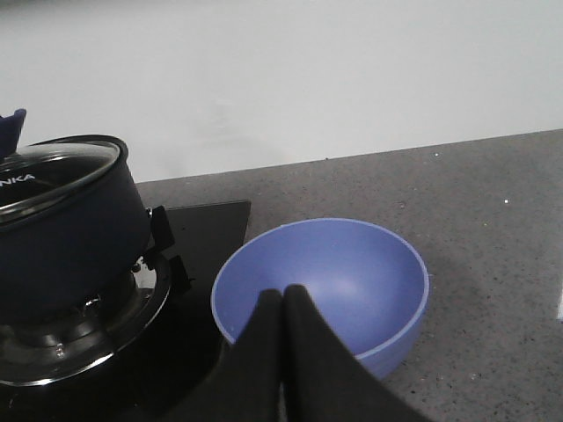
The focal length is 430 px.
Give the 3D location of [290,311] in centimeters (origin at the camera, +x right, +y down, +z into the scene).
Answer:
(0.1, 2.5, 9.7)

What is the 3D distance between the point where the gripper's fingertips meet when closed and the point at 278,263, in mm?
244

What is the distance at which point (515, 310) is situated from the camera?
0.336m

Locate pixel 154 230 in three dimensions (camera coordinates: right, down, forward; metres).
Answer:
(-0.134, 0.030, 0.443)

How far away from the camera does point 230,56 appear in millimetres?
563

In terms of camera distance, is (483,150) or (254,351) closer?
(254,351)

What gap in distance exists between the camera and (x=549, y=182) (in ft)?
1.576

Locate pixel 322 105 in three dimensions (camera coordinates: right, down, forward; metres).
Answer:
(0.052, -0.135, 0.598)

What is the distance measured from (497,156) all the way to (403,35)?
19.5 centimetres

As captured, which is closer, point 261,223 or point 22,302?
point 22,302

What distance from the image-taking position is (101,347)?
357 millimetres

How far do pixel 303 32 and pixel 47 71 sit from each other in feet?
1.108

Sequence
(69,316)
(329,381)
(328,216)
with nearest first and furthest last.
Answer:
(329,381) → (69,316) → (328,216)

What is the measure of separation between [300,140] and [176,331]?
343mm

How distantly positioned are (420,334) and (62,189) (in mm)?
278

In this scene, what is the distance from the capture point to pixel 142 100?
590 millimetres

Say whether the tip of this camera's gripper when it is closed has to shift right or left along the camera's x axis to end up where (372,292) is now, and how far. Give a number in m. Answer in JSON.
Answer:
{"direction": "right", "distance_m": 0.067}

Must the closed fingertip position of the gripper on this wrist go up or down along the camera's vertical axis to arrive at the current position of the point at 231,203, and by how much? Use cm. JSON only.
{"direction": "up", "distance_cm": 3.0}

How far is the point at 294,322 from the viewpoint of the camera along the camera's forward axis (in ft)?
0.302

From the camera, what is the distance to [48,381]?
13.36 inches

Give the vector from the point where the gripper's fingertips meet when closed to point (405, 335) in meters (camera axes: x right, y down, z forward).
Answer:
(0.068, 0.045, 0.130)

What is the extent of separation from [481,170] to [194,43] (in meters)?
0.391

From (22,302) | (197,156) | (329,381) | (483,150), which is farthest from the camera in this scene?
(197,156)

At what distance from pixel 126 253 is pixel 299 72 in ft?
1.135

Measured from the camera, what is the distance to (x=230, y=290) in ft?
1.059

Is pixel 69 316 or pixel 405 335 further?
pixel 69 316

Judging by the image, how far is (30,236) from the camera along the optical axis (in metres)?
0.285
